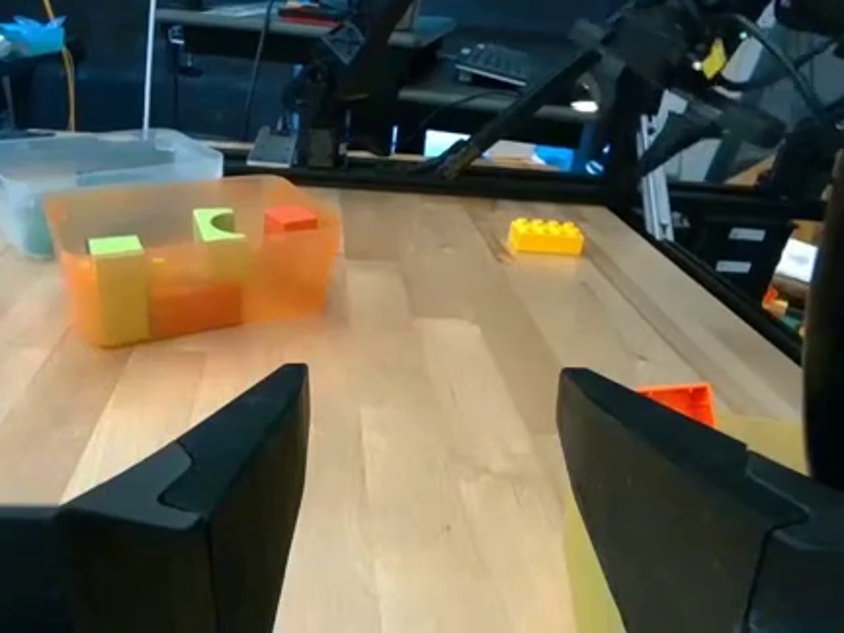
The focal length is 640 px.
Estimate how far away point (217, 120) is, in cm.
120.7
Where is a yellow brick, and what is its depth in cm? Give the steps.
Pixel: (536, 235)
Edges: (508, 233), (582, 239)
Apparent span = sqrt((582 - 508)**2 + (239 - 233)**2) = 74 px
Real span ~ 7.1 cm
Depth = focal length * real span / apparent span = 640 * 7.1 / 74 = 61.4 cm
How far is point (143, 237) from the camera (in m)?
0.478
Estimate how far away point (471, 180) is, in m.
0.761
